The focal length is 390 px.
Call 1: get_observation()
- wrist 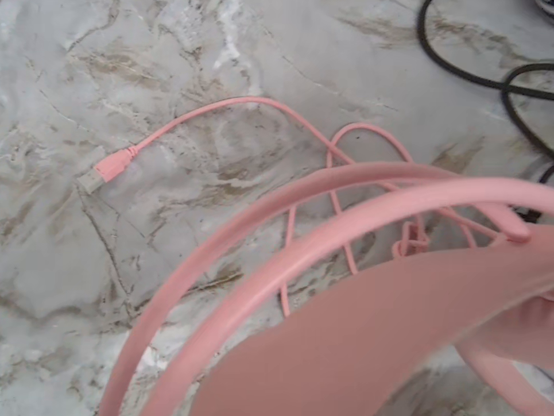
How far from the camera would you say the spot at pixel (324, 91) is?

33.9 centimeters.

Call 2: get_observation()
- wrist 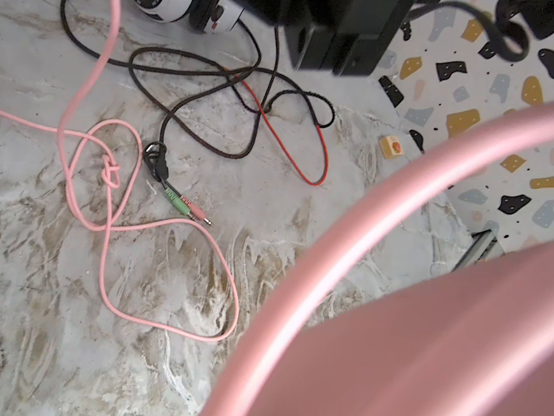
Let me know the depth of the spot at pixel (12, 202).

29.7 centimeters.

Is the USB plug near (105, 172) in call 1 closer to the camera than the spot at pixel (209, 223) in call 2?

Yes.

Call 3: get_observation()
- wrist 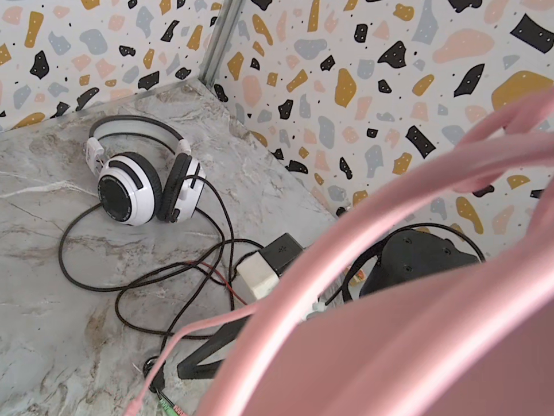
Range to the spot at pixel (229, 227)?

65.3 centimeters.

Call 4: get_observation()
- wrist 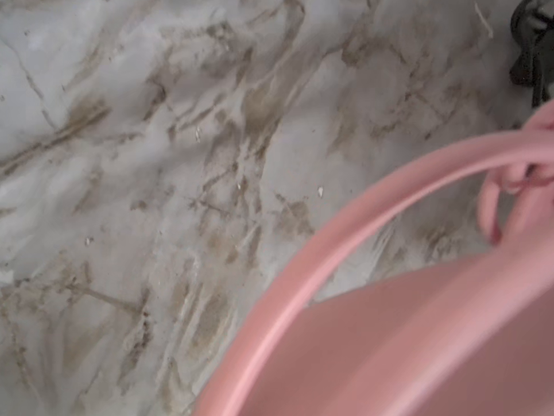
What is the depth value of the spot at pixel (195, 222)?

16.4 centimeters.

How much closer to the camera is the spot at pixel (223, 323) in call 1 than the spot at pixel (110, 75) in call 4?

8.6 centimeters.

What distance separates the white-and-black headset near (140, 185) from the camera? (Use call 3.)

49.9 centimeters.

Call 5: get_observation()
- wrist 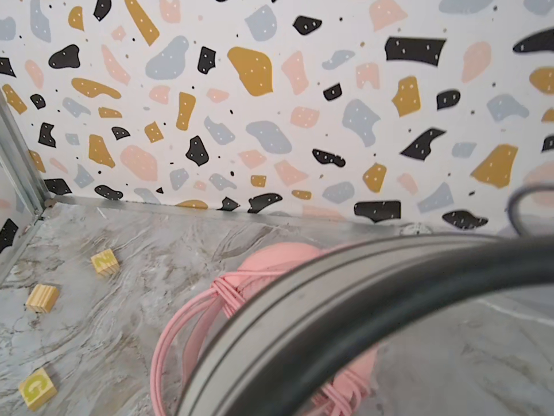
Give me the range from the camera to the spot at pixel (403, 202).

55.5 centimeters.

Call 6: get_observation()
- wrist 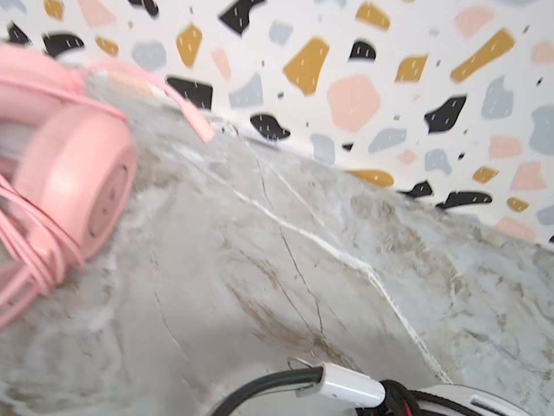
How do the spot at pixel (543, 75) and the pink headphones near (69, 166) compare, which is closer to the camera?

The pink headphones near (69, 166).

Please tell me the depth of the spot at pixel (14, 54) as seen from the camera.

22.6 centimeters.

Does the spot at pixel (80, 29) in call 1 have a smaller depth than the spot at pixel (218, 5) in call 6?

Yes.

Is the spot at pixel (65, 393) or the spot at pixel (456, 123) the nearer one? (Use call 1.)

The spot at pixel (65, 393).

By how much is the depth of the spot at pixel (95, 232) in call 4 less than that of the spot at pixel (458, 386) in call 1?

12.3 centimeters.

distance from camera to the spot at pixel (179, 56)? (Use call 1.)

32.8 centimeters.

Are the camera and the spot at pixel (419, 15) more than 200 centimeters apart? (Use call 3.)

No.

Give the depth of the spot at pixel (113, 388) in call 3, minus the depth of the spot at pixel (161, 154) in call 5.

-12.3 centimeters.

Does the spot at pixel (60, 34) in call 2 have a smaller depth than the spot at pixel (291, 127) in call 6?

Yes.

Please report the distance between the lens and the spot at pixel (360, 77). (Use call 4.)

19.6 centimeters.

